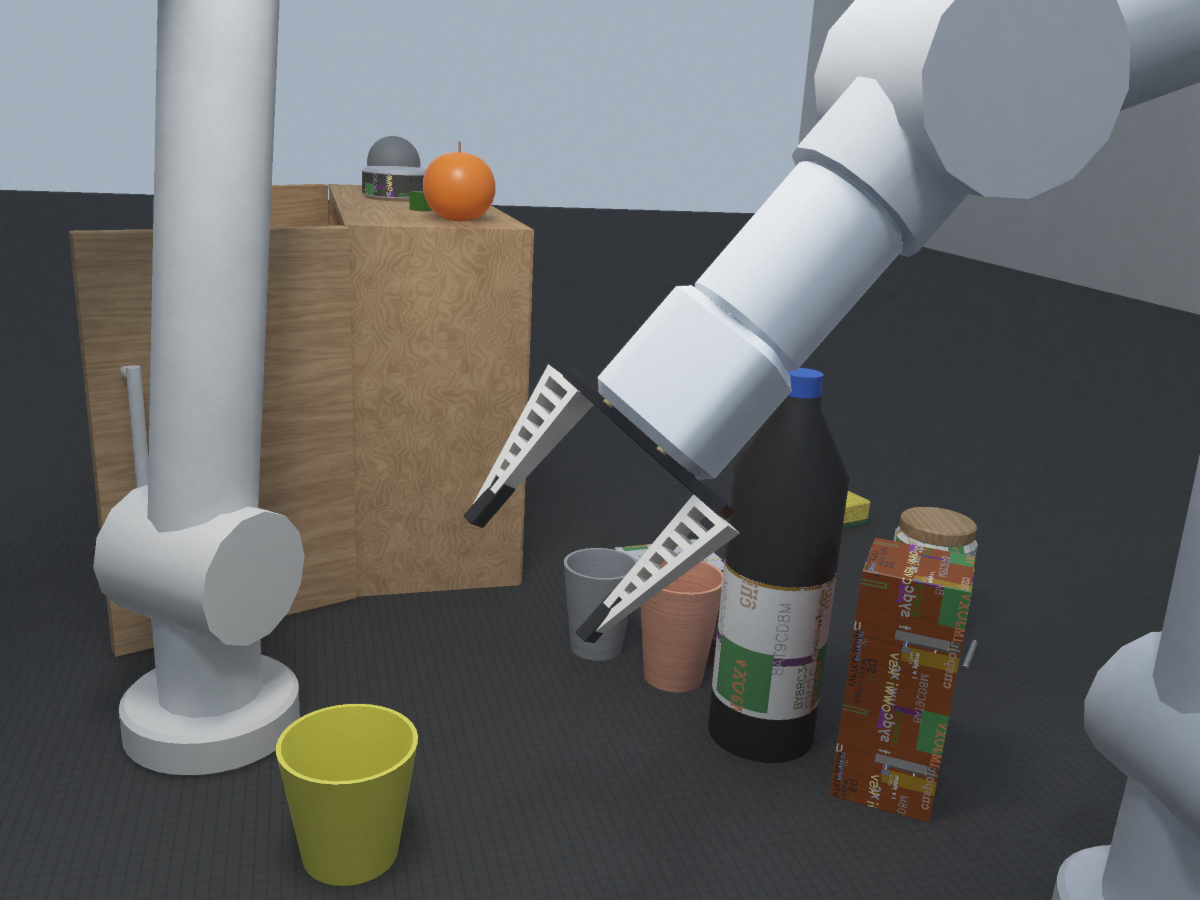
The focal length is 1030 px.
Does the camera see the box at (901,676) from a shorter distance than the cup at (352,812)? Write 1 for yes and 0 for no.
0
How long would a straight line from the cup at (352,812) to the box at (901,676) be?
39.0 cm
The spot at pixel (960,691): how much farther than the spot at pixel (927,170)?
52.3 cm
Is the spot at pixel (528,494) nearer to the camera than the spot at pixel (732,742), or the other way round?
the spot at pixel (732,742)
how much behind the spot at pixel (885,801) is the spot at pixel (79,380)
99.8 cm
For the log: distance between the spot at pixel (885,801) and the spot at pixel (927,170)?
52.0 cm
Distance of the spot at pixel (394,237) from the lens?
96.2 cm
